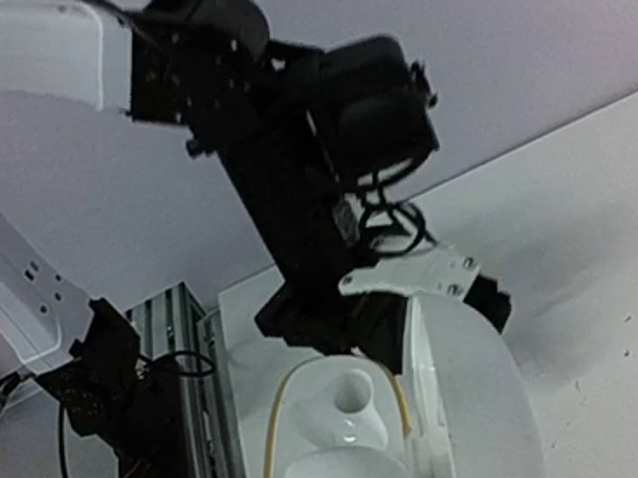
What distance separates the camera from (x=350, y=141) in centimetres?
32.0

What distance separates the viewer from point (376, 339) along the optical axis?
0.36 meters

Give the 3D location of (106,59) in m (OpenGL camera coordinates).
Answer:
(-0.113, 0.095, -0.295)

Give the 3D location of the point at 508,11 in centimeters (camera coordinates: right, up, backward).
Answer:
(19.9, 24.5, -58.5)

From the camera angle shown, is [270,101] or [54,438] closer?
[270,101]

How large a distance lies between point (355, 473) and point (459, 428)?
0.01m

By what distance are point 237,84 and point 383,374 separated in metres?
0.24

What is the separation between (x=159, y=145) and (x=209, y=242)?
0.427 feet

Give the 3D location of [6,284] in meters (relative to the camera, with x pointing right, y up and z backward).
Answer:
(-0.229, -0.031, -0.397)

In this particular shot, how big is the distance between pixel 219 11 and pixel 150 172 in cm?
31.9

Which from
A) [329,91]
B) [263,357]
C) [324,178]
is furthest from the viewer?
[263,357]

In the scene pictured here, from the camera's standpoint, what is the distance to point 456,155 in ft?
2.18

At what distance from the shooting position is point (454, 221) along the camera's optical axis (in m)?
0.62

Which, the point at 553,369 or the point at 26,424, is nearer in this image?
the point at 553,369

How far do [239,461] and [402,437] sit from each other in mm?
450

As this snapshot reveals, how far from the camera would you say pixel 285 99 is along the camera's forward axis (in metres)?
0.32

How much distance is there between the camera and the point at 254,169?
0.33 meters

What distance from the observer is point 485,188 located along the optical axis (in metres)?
0.64

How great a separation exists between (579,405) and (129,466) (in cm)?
39.0

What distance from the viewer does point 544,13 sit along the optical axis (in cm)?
59.2

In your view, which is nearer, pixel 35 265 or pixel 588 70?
pixel 35 265

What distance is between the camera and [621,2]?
599 mm

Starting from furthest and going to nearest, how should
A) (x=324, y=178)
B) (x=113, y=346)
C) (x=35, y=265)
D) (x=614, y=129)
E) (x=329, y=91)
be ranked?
(x=614, y=129), (x=113, y=346), (x=35, y=265), (x=324, y=178), (x=329, y=91)
